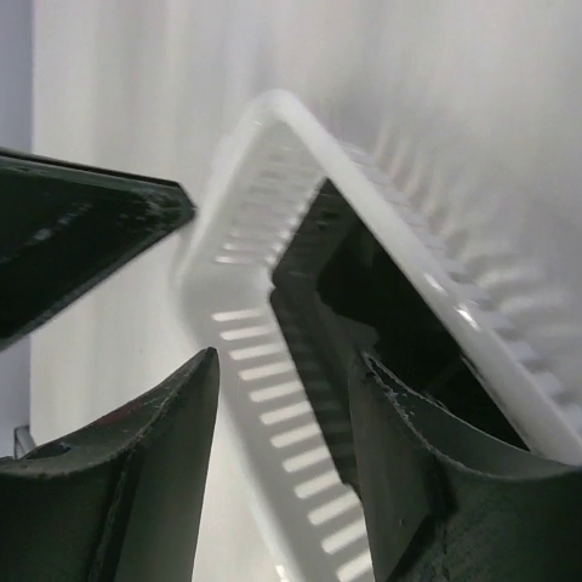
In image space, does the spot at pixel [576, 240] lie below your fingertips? no
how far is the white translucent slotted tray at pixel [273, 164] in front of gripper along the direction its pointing 63 mm
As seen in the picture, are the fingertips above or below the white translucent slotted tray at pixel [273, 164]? below
